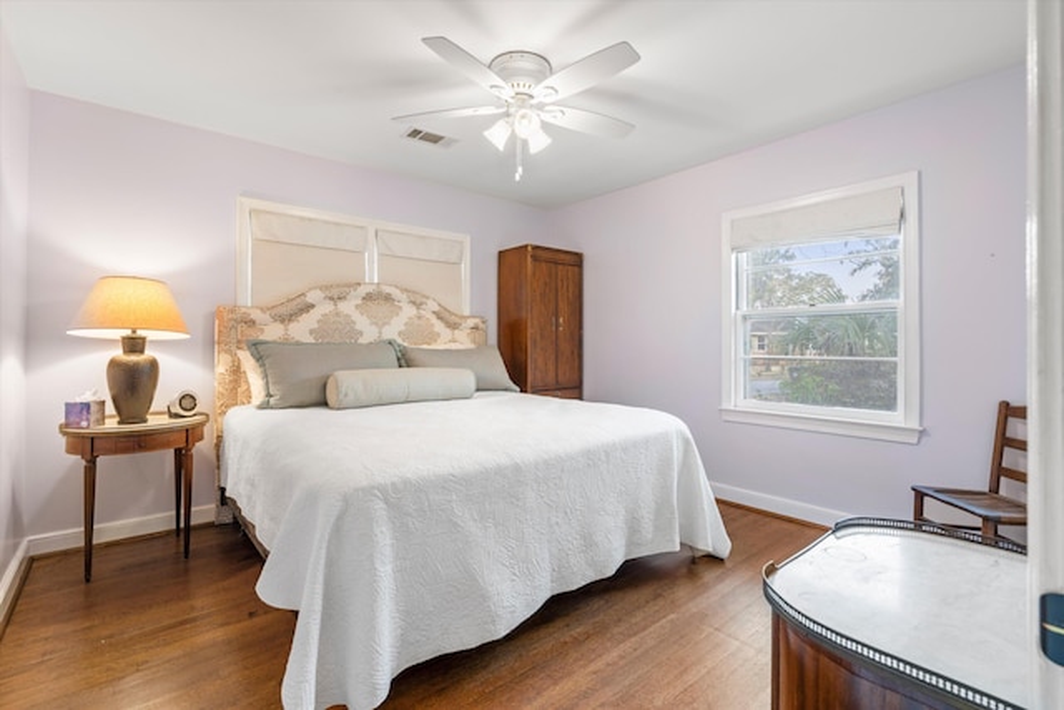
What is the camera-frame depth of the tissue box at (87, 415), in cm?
242.2
